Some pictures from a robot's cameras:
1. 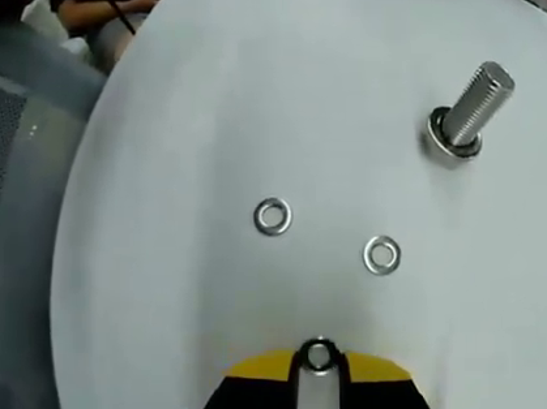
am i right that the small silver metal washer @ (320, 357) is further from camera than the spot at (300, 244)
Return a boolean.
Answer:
false
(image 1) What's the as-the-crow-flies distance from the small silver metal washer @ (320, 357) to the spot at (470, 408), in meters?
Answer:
approximately 0.093 m
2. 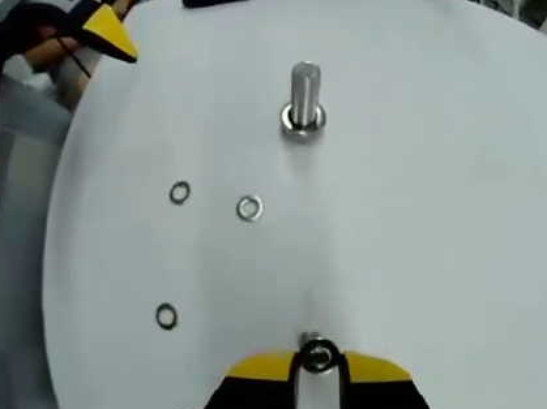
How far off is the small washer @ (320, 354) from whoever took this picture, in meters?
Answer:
approximately 0.115 m
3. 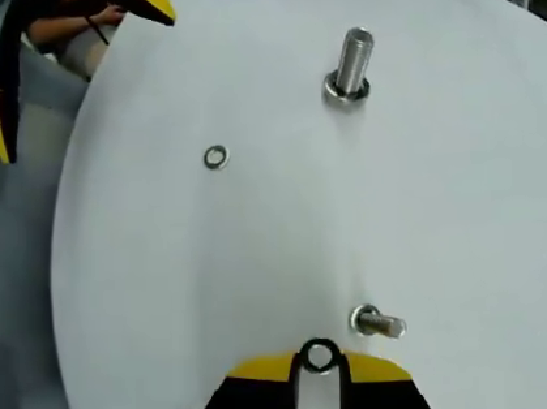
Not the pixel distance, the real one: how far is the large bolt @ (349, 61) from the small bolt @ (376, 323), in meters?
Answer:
approximately 0.161 m
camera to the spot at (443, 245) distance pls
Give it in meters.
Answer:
approximately 0.164 m
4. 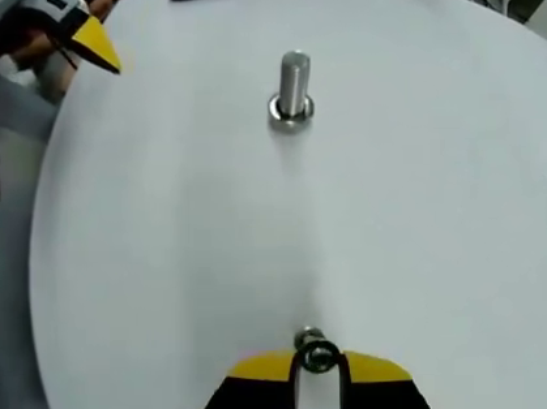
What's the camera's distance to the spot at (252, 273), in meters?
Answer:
approximately 0.178 m
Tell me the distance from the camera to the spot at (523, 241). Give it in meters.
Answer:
approximately 0.181 m
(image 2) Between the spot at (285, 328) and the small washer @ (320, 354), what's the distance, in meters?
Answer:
approximately 0.054 m
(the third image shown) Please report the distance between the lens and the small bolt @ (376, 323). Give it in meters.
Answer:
approximately 0.122 m
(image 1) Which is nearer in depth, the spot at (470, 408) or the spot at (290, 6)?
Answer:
the spot at (470, 408)
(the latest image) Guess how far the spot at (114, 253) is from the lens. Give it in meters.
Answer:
approximately 0.184 m
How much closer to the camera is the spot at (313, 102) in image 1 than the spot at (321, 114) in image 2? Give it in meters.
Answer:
0.045 m
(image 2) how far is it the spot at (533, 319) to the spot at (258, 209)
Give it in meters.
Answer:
approximately 0.259 m
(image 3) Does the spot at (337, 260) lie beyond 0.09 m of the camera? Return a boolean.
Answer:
true
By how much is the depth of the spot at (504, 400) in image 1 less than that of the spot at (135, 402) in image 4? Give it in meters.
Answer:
0.061 m
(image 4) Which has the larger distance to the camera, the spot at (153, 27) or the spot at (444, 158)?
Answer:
the spot at (153, 27)
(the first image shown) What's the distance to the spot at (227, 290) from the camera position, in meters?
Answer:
approximately 0.128 m
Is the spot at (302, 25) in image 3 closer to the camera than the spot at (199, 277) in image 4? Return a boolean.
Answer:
false
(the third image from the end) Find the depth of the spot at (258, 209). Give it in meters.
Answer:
approximately 0.198 m
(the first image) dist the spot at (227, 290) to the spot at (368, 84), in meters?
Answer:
approximately 0.150 m
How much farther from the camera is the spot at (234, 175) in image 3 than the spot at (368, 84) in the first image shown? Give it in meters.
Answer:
0.029 m
